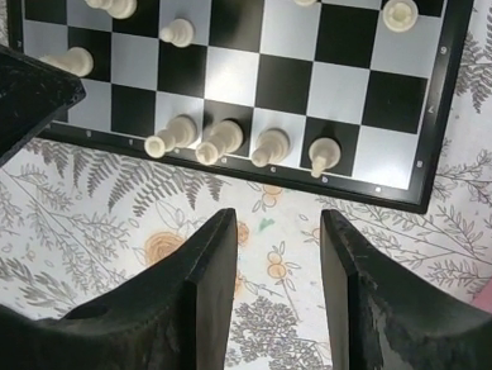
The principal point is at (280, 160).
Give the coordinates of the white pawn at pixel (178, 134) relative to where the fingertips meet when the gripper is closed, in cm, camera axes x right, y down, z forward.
[-5.9, -3.4, 14.8]
